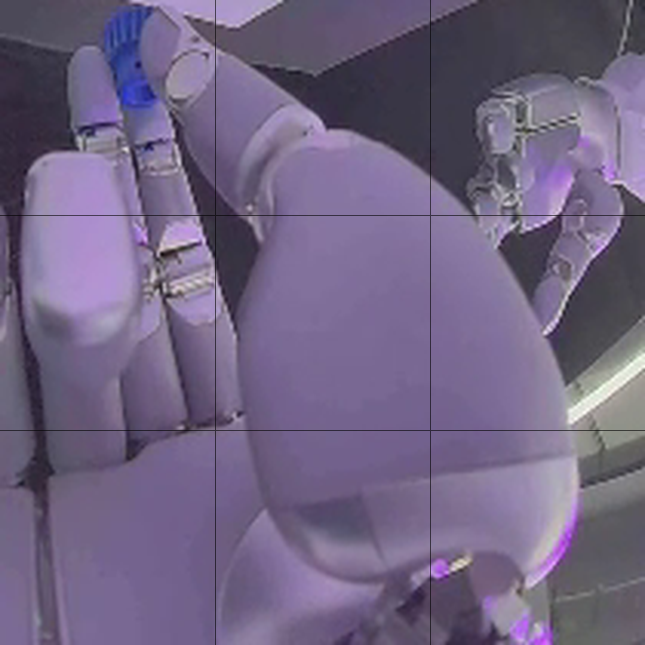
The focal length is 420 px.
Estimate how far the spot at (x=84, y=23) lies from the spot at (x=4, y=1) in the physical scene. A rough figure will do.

6 cm.

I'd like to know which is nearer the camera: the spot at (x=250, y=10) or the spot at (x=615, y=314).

The spot at (x=250, y=10).

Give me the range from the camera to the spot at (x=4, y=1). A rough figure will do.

12 cm.

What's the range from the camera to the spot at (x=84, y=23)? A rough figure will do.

18 cm.

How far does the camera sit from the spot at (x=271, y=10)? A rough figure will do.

29 cm.

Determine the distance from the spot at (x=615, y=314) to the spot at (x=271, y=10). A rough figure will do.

145 cm.

